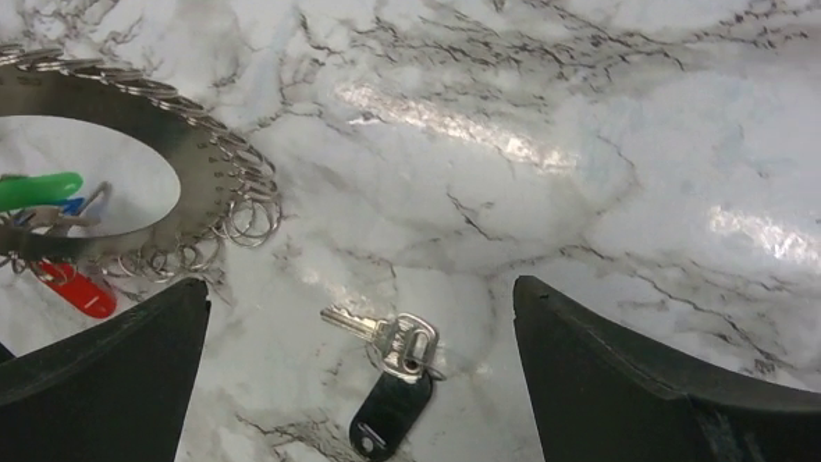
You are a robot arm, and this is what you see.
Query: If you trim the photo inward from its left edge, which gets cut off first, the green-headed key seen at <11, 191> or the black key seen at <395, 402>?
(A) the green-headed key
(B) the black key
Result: A
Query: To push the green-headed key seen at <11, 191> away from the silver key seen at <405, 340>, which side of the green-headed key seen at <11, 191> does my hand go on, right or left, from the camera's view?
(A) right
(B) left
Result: A
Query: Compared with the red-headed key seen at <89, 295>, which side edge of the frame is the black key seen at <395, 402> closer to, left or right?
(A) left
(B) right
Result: B
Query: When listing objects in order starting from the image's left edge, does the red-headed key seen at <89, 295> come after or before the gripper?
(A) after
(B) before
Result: B
